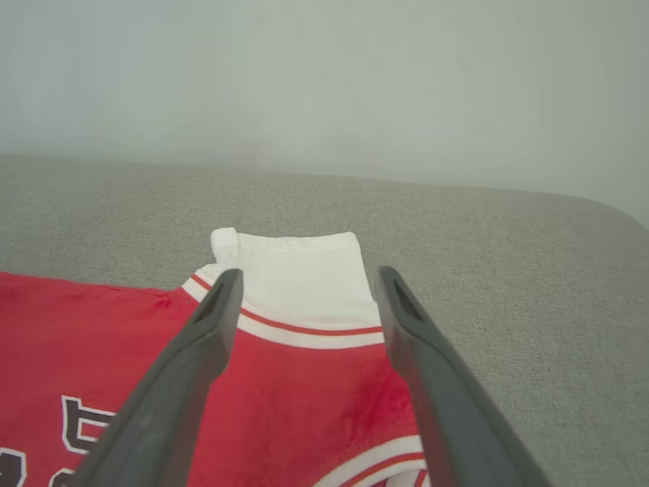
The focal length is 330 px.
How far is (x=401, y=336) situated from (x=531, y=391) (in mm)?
178

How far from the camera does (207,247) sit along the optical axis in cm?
28.3

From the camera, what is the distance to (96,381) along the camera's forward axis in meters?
0.19

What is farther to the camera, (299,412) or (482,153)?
(482,153)

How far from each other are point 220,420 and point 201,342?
13.0 centimetres

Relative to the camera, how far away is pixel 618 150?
1.553 feet

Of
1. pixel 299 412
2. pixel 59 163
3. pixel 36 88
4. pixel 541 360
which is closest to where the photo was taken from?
pixel 299 412

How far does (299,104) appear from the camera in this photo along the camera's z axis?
0.50m

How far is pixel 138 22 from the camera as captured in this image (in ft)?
1.48

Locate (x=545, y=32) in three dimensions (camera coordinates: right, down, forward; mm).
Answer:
(265, -253, 400)

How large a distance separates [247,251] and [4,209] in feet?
0.89

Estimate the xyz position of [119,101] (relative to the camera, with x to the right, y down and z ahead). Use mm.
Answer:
(-325, -226, 528)

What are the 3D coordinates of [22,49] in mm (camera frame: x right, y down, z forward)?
(-459, -297, 490)

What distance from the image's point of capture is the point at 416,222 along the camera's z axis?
1.057ft

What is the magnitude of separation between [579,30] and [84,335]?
59.0cm

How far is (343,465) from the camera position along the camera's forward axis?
0.543ft

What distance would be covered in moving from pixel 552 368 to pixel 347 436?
0.15m

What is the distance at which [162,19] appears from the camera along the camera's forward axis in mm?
446

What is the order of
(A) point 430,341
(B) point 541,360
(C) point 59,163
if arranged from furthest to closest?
(C) point 59,163
(B) point 541,360
(A) point 430,341

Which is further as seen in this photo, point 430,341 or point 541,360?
point 541,360

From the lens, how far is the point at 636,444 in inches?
7.08

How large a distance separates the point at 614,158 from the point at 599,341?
389 mm
